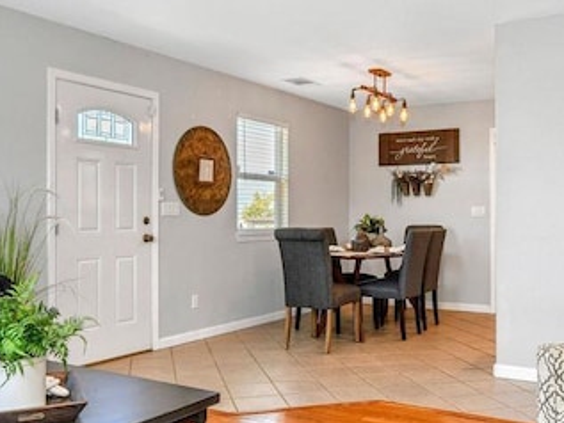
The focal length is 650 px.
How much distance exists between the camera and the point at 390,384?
397 cm

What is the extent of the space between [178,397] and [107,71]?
318 centimetres

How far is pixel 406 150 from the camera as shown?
23.7 ft

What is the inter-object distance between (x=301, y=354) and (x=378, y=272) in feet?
9.05

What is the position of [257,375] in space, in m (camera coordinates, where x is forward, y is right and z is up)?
(4.22, -0.16, -1.07)

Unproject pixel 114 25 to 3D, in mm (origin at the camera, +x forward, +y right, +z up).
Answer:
(4322, -1098, 1227)

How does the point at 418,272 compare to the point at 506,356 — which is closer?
the point at 506,356

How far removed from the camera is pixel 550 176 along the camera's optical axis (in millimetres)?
3934

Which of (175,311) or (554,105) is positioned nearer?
(554,105)

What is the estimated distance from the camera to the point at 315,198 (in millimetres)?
7040

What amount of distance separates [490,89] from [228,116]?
2.58 meters

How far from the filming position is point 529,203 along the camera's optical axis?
4.00m

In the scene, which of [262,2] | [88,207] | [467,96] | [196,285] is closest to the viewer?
[262,2]

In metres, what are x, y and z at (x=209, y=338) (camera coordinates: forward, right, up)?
(5.48, -0.61, -1.07)

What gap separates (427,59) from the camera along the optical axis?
16.7 feet

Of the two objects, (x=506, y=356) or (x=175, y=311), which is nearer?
(x=506, y=356)

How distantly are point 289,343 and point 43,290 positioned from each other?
1.91m

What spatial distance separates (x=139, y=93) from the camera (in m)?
4.88

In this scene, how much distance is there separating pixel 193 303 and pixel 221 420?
7.00 feet

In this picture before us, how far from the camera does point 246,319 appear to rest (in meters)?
6.03

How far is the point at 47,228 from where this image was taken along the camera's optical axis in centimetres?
422

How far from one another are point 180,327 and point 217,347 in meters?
0.38

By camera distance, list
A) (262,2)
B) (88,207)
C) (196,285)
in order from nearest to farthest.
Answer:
(262,2) < (88,207) < (196,285)
